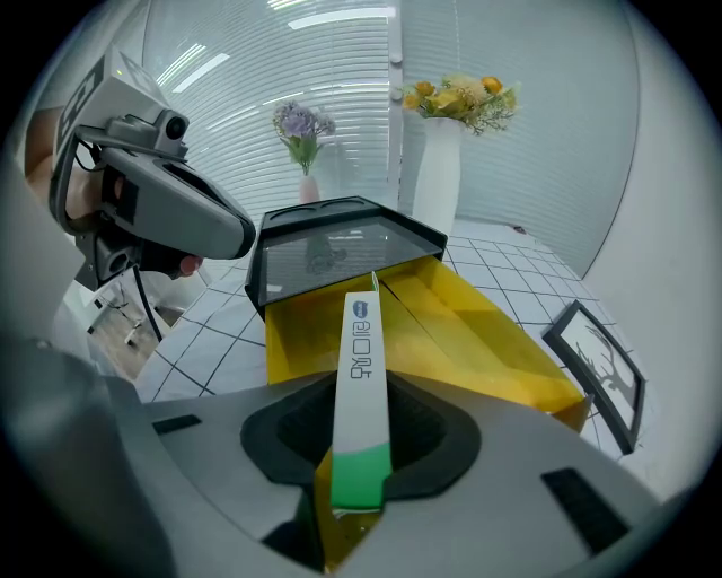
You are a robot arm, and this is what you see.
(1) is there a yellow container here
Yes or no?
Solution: Yes.
